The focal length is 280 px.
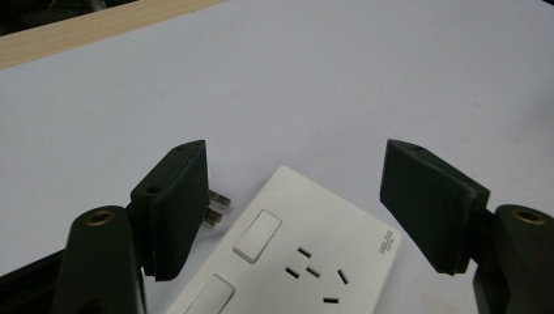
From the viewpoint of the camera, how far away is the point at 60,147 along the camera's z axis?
21.9 centimetres

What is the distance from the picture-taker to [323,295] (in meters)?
0.144

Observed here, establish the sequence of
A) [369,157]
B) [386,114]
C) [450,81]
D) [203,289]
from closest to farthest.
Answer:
[203,289] < [369,157] < [386,114] < [450,81]

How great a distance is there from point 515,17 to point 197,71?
0.384 metres

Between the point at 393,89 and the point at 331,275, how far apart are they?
0.619ft

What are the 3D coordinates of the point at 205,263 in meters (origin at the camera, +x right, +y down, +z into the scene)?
(-0.038, 0.057, 0.151)

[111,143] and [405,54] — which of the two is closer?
[111,143]

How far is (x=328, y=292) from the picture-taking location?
0.145 metres

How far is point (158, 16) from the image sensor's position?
1.053 ft

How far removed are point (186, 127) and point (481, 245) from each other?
211 mm

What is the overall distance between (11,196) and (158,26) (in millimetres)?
213

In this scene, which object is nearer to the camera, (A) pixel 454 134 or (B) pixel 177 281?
(B) pixel 177 281

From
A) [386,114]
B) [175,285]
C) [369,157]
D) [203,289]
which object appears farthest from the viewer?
[386,114]

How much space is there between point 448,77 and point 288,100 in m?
0.163

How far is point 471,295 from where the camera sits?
168 mm

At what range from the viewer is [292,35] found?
30.8cm

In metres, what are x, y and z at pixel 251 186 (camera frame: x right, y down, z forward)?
(-0.018, 0.021, 0.205)

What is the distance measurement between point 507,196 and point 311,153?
0.146 metres

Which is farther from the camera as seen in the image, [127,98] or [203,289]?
[127,98]

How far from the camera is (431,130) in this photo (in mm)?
239

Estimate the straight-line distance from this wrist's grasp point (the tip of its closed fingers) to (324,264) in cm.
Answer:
7.1

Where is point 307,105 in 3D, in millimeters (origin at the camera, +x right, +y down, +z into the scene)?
(27, -46, 251)

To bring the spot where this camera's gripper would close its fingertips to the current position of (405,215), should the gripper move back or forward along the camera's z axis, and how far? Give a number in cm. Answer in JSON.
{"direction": "back", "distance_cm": 1.9}

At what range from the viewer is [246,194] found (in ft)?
0.661

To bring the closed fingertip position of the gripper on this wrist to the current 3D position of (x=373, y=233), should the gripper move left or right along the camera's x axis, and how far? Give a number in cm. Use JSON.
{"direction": "right", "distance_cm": 4.5}

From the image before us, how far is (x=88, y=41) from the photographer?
292 millimetres

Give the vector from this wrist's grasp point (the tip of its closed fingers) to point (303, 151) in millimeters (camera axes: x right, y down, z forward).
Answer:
(11, -7, 112)
